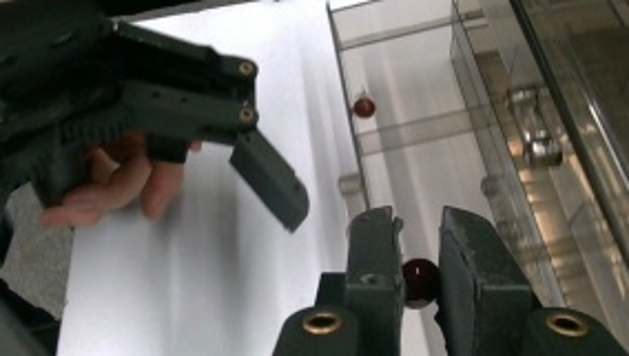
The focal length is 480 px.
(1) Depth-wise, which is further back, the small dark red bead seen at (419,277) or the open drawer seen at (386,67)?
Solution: The open drawer
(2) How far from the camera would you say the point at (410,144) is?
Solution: 27.8 centimeters
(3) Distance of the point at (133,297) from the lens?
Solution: 26.3 centimeters
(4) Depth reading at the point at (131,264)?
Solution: 27.3 centimeters
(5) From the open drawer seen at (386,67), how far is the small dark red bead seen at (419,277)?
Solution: 23.8 centimeters
